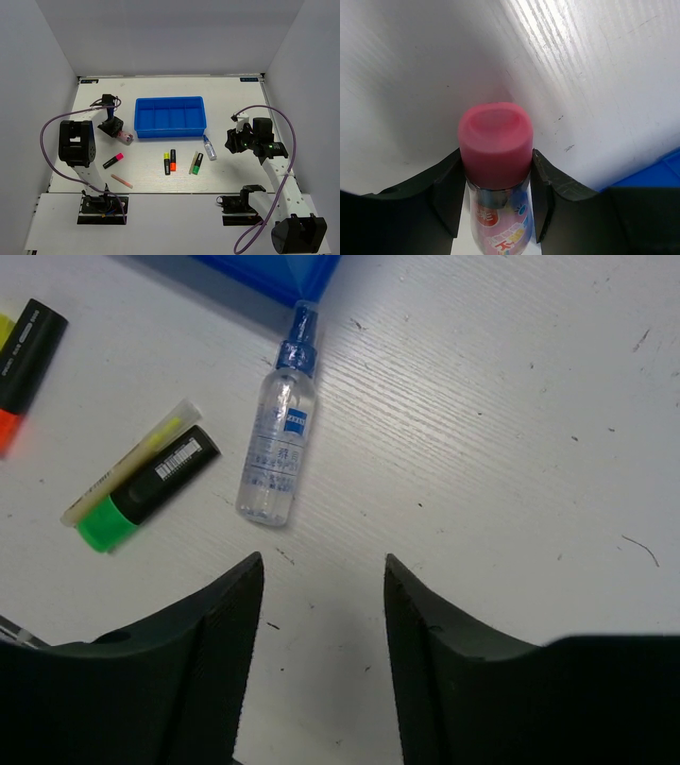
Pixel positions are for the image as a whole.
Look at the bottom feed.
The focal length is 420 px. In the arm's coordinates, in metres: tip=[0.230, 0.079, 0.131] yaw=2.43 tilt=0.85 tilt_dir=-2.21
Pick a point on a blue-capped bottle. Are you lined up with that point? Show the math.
Blue-capped bottle: at (277, 446)
Spot straight below the gripper: (345, 535)
Gap right in the image: about -0.037 m
Gap up in the image: about 0.052 m
Image right, in the arm's axes = (cos(yaw), sin(yaw)) = (cos(2.43), sin(2.43)) = (-0.757, 0.653)
Image up, in the arm's axes = (-sin(yaw), cos(yaw)) = (-0.653, -0.757)
Move = gap right * image right + gap up * image up = -0.037 * (-0.757, 0.653) + 0.052 * (-0.653, -0.757) = (-0.006, -0.064) m
New position = tip + move = (0.230, 0.079) + (-0.006, -0.064) = (0.224, 0.015) m
Length of the move = sqrt((-0.006)^2 + (-0.064)^2) = 0.064 m
Lined up (within 0.02 m)? 0.064 >= 0.02, so no
